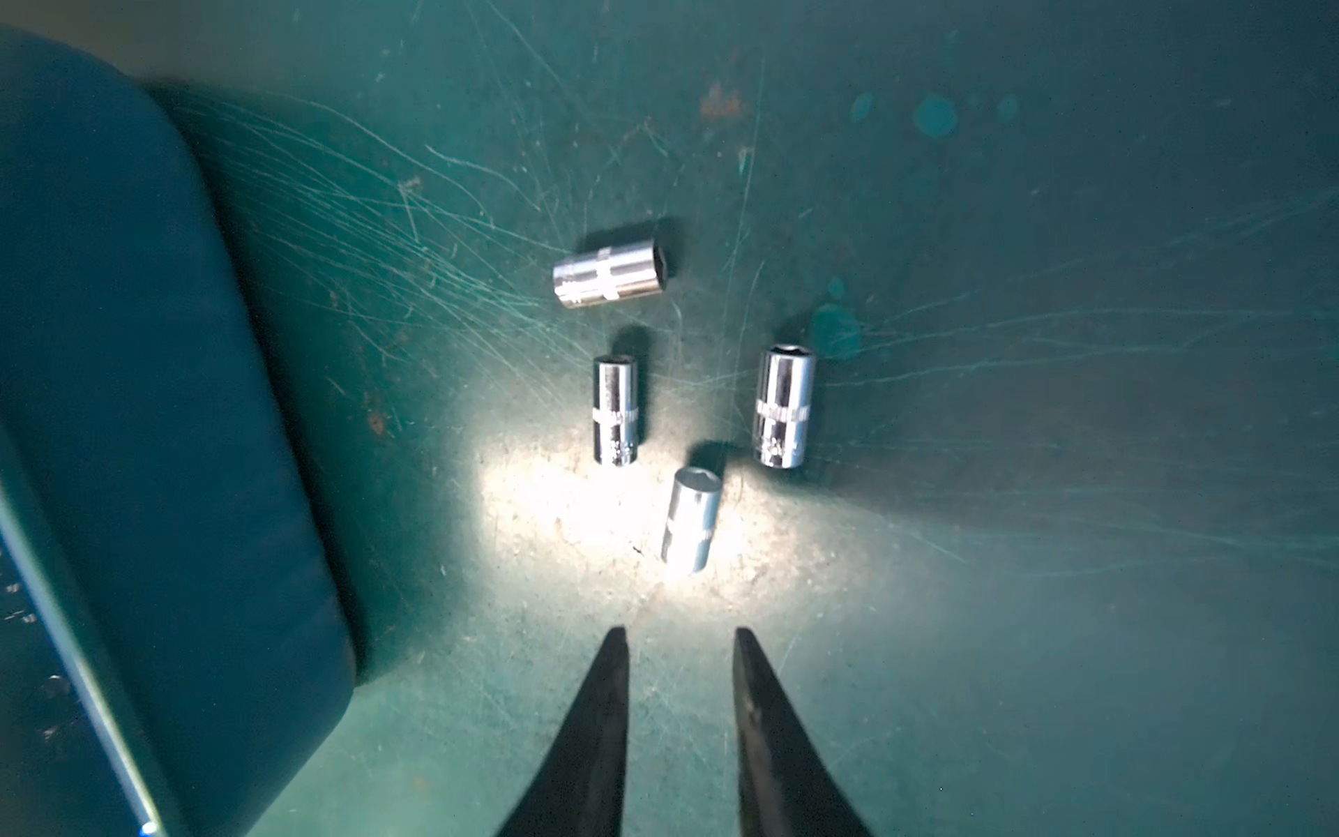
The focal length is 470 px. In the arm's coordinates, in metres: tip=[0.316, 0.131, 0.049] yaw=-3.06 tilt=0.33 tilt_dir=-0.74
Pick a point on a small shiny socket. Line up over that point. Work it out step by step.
Small shiny socket: at (788, 361)
Going straight down, the gripper lands at: (696, 577)
Error right in the image ≈ 0.021 m
Error up in the image ≈ 0.057 m
Image right, in the arm's axes = (cos(yaw), sin(yaw)) = (cos(-3.06), sin(-3.06)) = (-0.997, -0.082)
Image up, in the arm's axes = (-sin(yaw), cos(yaw)) = (0.082, -0.997)
Move = error right × image right + error up × image up = 0.021 × (-0.997, -0.082) + 0.057 × (0.082, -0.997) = (-0.016, -0.059) m
New position = tip + move = (0.316, 0.131) + (-0.016, -0.059) = (0.300, 0.072) m
Distance to move = √((-0.016)² + (-0.059)²) = 0.061 m
Lined up to begin with (within 0.02 m)? 0.061 ≥ 0.02, so no
